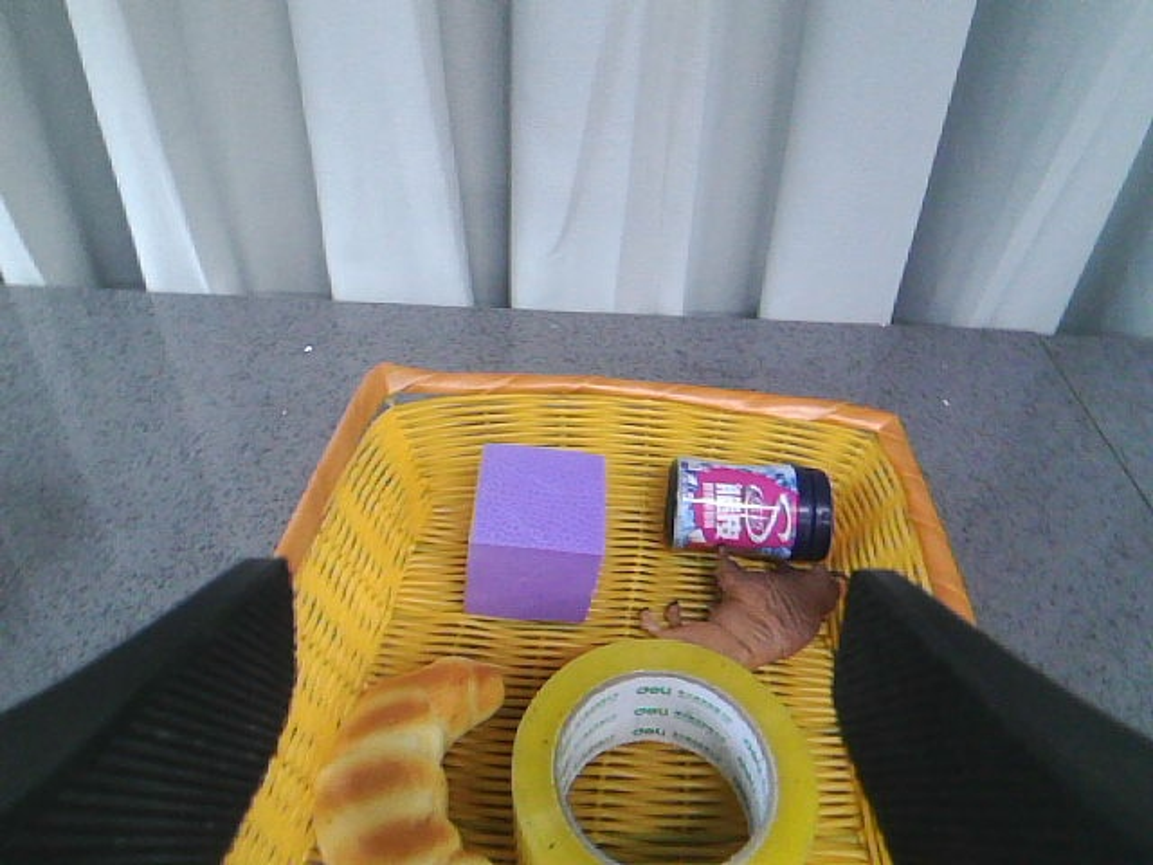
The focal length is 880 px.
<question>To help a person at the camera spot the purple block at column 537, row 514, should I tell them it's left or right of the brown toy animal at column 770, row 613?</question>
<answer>left</answer>
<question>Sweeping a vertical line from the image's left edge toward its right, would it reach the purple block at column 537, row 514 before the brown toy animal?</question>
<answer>yes</answer>
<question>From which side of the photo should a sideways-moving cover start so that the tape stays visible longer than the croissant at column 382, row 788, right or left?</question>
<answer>left</answer>
